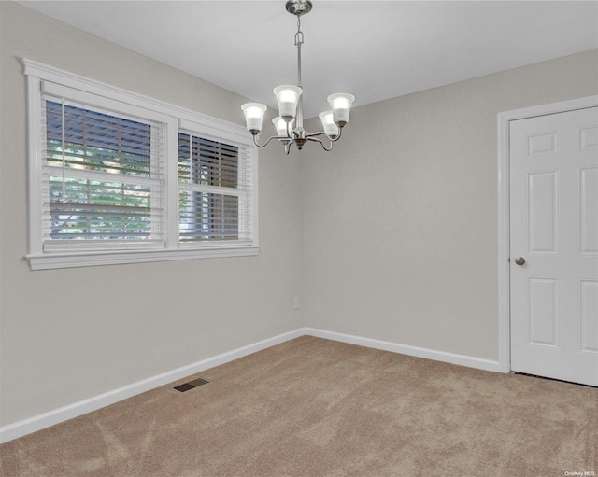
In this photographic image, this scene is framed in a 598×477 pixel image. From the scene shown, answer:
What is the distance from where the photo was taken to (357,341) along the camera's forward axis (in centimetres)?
404

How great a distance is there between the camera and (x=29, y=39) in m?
2.29

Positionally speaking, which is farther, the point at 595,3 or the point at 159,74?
the point at 159,74

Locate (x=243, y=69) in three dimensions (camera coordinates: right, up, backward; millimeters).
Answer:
(-450, 1370, -3139)

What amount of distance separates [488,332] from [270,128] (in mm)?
2831

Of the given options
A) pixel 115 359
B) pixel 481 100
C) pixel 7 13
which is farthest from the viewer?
pixel 481 100

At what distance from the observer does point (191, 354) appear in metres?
3.24

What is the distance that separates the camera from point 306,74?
3.22m

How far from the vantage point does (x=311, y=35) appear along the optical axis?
2611 mm

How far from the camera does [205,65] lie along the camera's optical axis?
3072 mm

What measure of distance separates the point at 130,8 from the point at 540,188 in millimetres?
3145

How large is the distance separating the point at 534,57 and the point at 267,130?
239 cm

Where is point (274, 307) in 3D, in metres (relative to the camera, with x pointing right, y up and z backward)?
(-0.26, -0.73, -4.08)

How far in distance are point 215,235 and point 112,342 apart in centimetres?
124

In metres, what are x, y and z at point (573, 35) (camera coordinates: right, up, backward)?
(1.86, 1.37, -2.62)

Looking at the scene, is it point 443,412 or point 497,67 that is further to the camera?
point 497,67

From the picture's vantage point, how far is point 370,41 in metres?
2.69

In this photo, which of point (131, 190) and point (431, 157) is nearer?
point (131, 190)

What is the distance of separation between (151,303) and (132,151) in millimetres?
1147

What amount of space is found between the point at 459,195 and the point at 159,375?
2903 millimetres

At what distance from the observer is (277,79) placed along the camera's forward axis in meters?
3.34

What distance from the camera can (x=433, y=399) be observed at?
2738 millimetres

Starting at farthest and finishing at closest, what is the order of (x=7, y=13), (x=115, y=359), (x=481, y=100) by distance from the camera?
1. (x=481, y=100)
2. (x=115, y=359)
3. (x=7, y=13)
